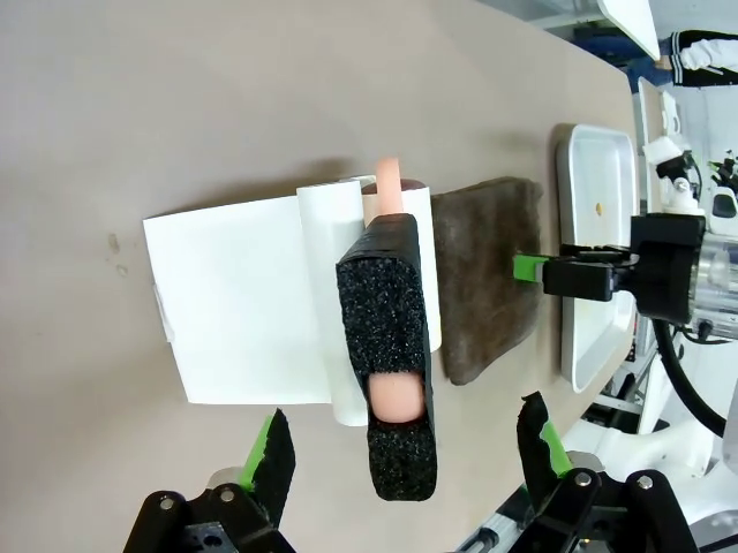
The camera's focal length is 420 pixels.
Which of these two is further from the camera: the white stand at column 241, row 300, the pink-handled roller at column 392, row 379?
The white stand.
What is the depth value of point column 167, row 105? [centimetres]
18.7 centimetres.
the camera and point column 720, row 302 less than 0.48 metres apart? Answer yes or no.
Yes.
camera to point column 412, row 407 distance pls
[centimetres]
11.3 centimetres.
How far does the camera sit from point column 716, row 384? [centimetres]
254.2 centimetres.
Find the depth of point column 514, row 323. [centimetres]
40.4 centimetres.
